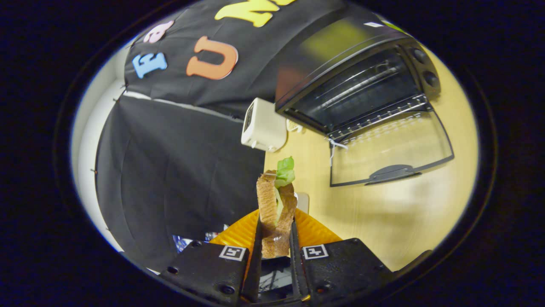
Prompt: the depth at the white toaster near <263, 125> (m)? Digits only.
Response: 0.460

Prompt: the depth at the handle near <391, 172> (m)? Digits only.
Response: 0.202

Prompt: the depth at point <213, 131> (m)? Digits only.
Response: 0.836

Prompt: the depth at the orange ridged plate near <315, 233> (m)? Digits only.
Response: 0.084

